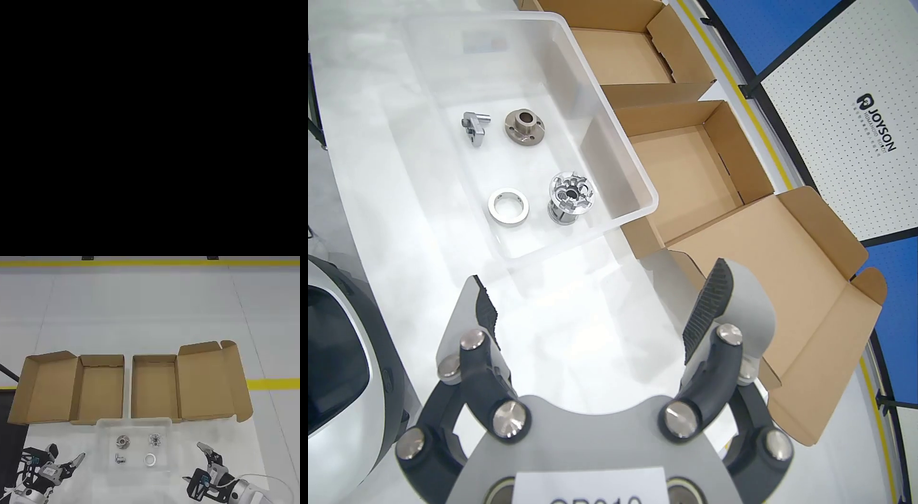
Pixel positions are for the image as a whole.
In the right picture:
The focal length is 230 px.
farther from viewpoint pixel (433, 340) vs the small bracket at (475, 127): the small bracket at (475, 127)
pixel (600, 257)-the slotted hub at (568, 195) closer to camera: the slotted hub at (568, 195)
the slotted hub at (568, 195) → the flanged hub at (523, 127) length: 130 millimetres
farthest of the flanged hub at (523, 127) and pixel (728, 276): the flanged hub at (523, 127)
Euclidean distance pixel (600, 257) to pixel (433, 340): 214 millimetres
viewer distance to pixel (662, 345): 335 millimetres
